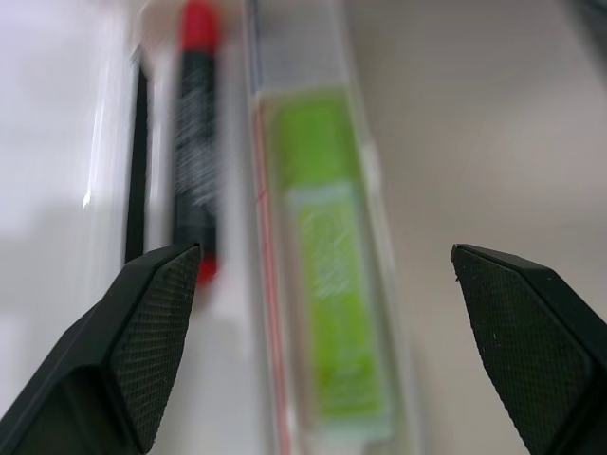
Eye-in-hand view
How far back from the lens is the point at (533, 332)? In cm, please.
6.9 centimeters
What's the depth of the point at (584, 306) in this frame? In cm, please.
6.6 centimeters
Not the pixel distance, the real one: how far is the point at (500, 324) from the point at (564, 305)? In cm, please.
1.7 centimeters
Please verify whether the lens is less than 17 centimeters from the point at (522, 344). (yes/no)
yes
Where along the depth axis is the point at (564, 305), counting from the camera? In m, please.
0.066 meters
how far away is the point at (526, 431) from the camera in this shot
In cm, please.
7.2 centimeters
